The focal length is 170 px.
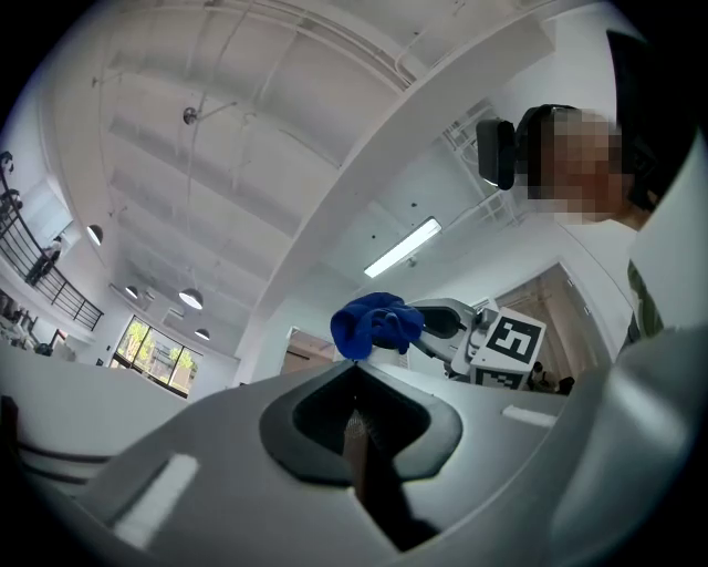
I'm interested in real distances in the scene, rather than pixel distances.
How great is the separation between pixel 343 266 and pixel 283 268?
219.7 cm

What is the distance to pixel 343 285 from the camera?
145.73 inches

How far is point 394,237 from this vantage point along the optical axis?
2.827m

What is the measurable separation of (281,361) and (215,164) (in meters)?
3.307

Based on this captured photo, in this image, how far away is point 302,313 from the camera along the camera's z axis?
9.594 feet

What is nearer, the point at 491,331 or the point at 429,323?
the point at 491,331

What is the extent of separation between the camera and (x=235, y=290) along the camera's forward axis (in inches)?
151.24

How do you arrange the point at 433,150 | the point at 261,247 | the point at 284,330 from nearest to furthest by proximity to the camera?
the point at 433,150
the point at 284,330
the point at 261,247

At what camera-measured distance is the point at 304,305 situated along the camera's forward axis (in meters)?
3.030

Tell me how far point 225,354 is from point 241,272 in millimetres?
3779

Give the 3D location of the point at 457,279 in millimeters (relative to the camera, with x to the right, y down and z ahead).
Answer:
(1572, -26, 2308)

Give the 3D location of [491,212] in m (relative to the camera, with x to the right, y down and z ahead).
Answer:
(1.910, -0.964, 1.836)

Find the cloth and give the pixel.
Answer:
[376, 325]

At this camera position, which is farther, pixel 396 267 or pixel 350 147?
pixel 396 267

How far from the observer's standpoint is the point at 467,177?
1.853 metres

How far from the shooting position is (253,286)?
371.6cm

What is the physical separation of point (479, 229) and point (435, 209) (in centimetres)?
84.1

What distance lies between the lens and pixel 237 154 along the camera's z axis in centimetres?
179.8
